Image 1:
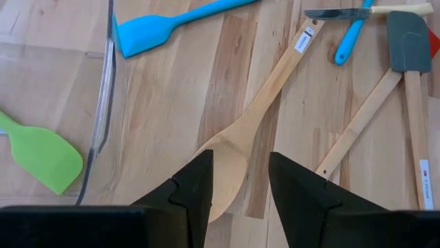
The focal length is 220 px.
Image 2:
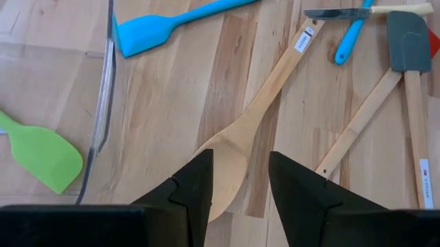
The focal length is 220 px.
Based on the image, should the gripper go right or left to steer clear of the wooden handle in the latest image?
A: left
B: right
A
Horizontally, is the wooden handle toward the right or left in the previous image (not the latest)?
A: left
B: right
B
